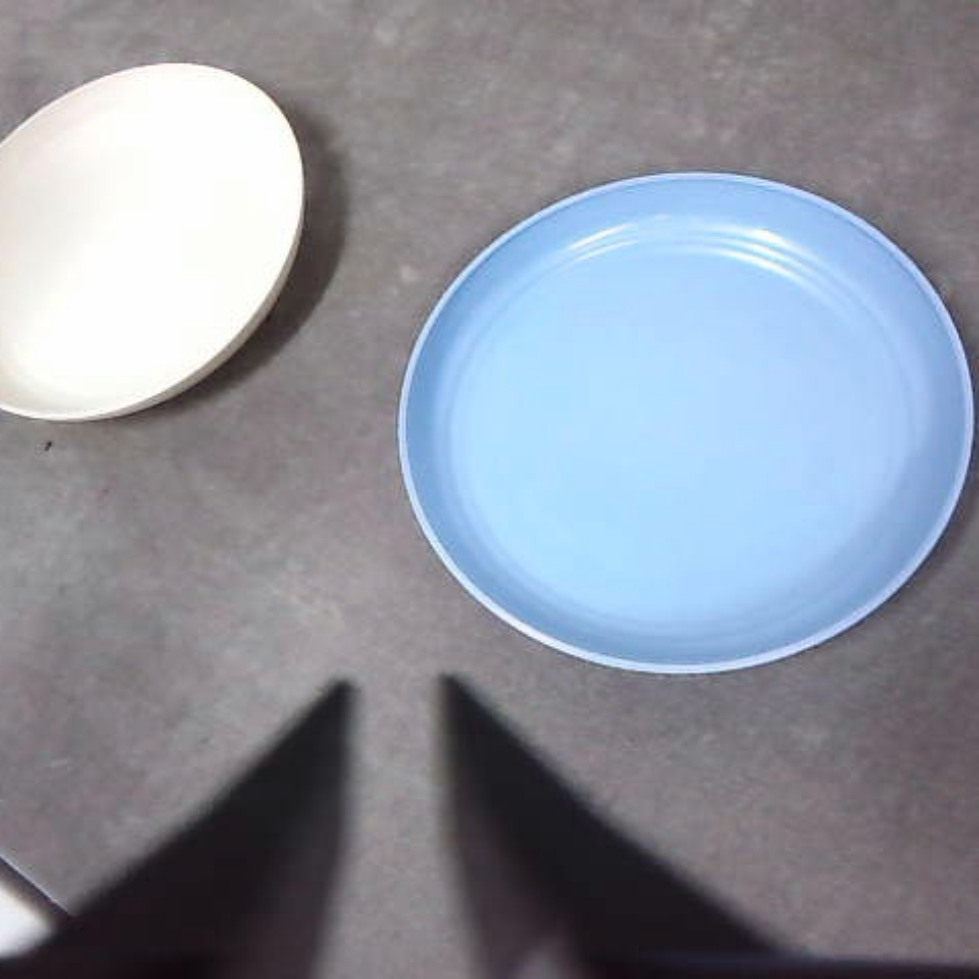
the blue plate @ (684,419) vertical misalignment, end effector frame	0.032 m down
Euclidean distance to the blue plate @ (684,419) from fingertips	0.263 m
